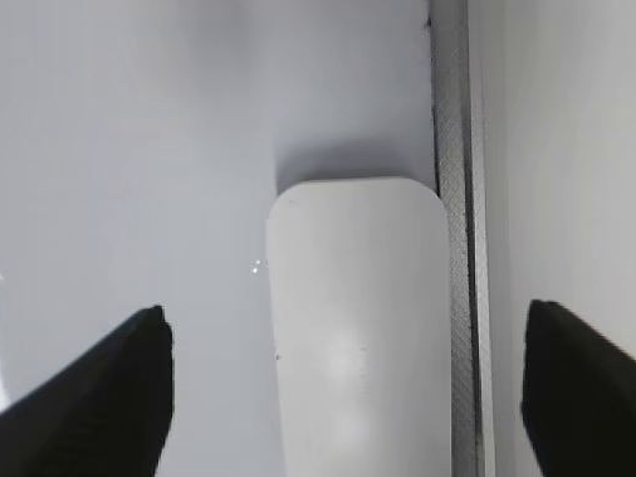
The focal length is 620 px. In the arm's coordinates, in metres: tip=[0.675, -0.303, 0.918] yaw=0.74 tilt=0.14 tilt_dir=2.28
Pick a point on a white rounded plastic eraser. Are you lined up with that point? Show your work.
White rounded plastic eraser: at (358, 252)
Spot straight below the gripper: (339, 213)
Offset right in the image ≈ 0.007 m
Offset up in the image ≈ -0.015 m
Image right, in the arm's axes = (cos(yaw), sin(yaw)) = (cos(0.74), sin(0.74)) = (0.738, 0.674)
Image up, in the arm's axes = (-sin(yaw), cos(yaw)) = (-0.674, 0.738)
Move = offset right * image right + offset up * image up = 0.007 * (0.738, 0.674) + (-0.015) * (-0.674, 0.738) = (0.015, -0.006) m
Goal = tip + move = (0.675, -0.303) + (0.015, -0.006) = (0.690, -0.309) m
Distance to move = sqrt(0.015^2 + (-0.006)^2) = 0.016 m
Lined up (within 0.02 m)? 0.016 < 0.02, so yes
